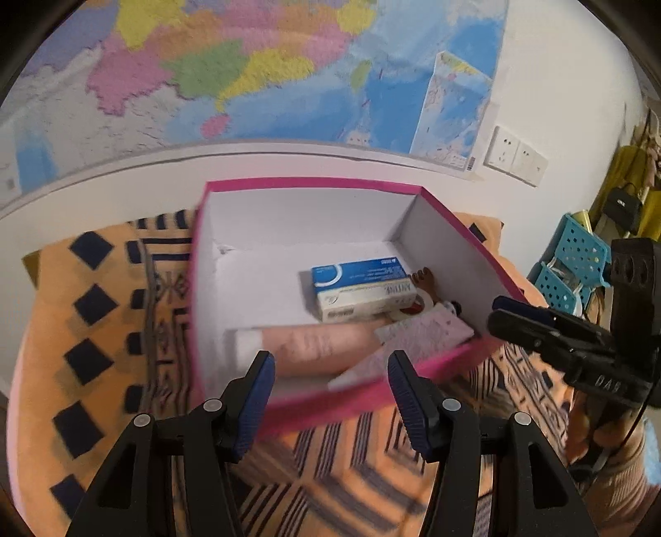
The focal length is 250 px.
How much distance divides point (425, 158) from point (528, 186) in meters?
0.35

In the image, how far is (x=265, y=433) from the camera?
6.30 inches

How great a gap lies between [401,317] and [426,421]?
217 millimetres

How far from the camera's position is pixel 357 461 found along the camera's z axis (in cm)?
17.8

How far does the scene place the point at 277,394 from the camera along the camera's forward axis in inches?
8.19

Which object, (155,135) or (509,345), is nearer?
(155,135)

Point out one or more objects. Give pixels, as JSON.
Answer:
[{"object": "pink box", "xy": [372, 398]}, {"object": "map", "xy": [248, 70]}]

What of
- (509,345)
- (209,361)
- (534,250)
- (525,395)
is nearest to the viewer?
(209,361)

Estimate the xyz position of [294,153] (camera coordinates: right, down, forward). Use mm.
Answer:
(-48, -175, 289)

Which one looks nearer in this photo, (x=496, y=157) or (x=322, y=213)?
(x=322, y=213)

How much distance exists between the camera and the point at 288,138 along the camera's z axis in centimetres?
27.1

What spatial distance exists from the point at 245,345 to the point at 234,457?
0.485 ft

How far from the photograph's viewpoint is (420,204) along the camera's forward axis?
0.34 m

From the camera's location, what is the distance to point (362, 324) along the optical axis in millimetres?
258

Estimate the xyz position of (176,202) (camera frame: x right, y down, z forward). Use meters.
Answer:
(-0.205, -0.116, 0.276)

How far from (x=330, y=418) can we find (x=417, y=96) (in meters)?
0.40

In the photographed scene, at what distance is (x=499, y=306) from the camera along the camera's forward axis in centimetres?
17.7

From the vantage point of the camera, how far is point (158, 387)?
184 millimetres
